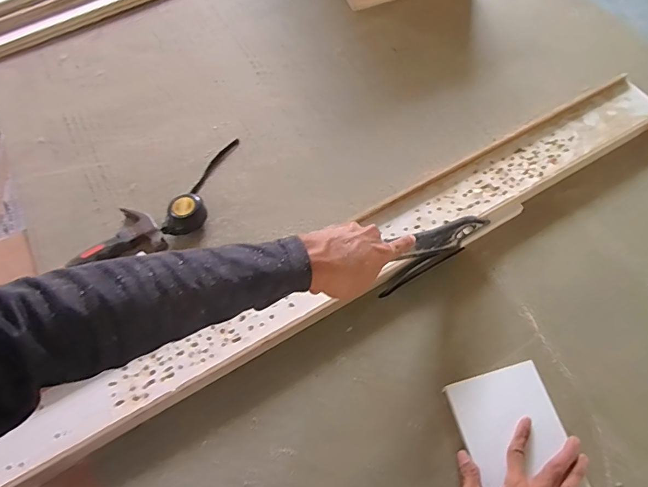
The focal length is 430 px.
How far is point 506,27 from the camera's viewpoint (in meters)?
0.901

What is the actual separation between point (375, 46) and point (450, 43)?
0.515ft

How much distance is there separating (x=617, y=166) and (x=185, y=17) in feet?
3.083

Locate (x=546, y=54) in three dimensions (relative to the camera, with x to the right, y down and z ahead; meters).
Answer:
(0.464, -0.394, 0.852)

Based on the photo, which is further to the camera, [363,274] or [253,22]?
[253,22]

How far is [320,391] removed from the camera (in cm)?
60.4

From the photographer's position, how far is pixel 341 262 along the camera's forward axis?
1.370 feet

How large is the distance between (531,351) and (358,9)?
0.803 meters

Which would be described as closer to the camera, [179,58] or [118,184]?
[118,184]

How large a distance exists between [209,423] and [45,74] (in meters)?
0.817

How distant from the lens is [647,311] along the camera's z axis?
58.0 centimetres

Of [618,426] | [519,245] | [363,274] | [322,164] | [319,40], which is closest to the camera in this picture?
[363,274]

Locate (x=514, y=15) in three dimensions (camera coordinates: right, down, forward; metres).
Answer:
(0.422, -0.503, 0.912)

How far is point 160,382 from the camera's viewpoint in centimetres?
62.3

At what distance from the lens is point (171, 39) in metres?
0.962

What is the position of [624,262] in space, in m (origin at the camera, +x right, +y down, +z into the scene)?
(0.464, 0.029, 0.617)

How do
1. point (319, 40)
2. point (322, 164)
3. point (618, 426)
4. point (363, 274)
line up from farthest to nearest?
point (319, 40) → point (322, 164) → point (618, 426) → point (363, 274)

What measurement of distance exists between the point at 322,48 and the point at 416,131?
29.4 centimetres

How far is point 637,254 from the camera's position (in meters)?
0.619

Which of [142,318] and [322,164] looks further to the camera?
[322,164]

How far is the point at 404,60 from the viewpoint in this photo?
0.879 m

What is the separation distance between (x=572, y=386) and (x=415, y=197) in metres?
0.364

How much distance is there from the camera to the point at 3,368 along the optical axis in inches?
11.78
